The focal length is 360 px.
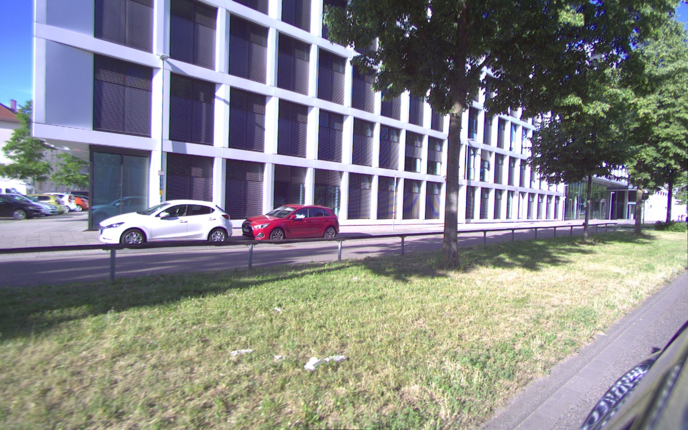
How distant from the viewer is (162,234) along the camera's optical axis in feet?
37.0

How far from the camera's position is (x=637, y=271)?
26.9ft

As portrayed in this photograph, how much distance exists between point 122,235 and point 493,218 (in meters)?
32.0

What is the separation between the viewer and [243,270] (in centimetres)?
769

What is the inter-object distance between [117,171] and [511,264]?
14.9 meters

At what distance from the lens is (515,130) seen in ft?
124

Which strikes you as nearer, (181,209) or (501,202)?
(181,209)

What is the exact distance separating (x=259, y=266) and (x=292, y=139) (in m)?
12.2

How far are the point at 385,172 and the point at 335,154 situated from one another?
168 inches

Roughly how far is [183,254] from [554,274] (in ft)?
32.6

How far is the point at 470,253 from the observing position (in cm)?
1090

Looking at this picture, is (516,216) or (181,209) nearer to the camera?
(181,209)

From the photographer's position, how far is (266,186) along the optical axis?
18.7 m

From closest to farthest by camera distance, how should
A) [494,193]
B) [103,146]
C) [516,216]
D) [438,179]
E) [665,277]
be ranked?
[665,277] → [103,146] → [438,179] → [494,193] → [516,216]

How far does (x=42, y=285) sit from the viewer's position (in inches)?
234

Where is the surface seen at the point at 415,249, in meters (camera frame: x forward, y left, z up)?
(13.19, -2.84, -1.37)

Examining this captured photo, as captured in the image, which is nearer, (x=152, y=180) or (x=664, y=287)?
(x=664, y=287)

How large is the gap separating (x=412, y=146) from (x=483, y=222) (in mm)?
11886

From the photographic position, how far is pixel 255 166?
18.5 m

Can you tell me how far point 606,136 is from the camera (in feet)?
44.2

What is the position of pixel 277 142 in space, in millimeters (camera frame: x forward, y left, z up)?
(19280, 3337, 3544)

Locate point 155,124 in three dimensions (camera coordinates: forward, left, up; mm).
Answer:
(15260, 7900, 3572)

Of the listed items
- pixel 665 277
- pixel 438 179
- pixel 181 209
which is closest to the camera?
pixel 665 277
